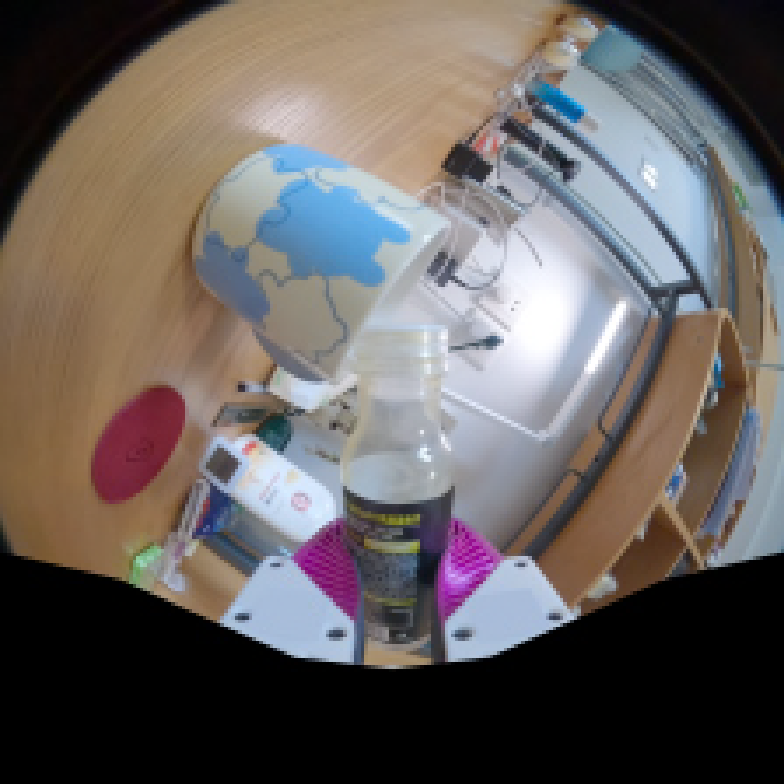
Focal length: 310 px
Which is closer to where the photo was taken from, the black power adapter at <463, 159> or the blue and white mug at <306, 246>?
The blue and white mug.
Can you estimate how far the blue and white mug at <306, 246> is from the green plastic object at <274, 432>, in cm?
The distance is about 37.1 cm.
